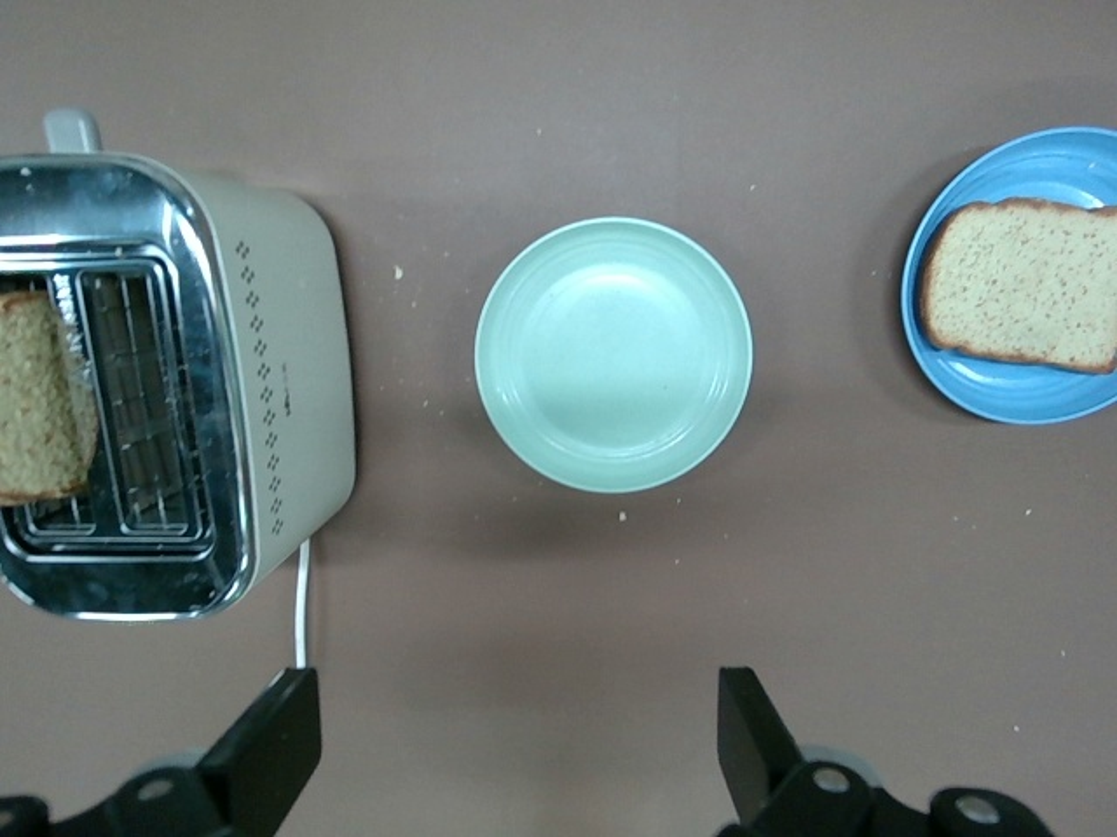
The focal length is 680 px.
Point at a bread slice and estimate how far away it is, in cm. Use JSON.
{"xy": [1018, 288], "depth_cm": 45.8}
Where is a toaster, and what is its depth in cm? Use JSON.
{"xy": [192, 283], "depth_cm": 33.1}
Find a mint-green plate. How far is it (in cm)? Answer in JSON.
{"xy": [615, 356], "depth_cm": 50.2}
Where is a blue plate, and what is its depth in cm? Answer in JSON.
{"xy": [1060, 164], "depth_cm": 45.1}
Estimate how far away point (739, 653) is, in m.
0.561
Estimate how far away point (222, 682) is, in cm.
59.6
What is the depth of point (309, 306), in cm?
43.7
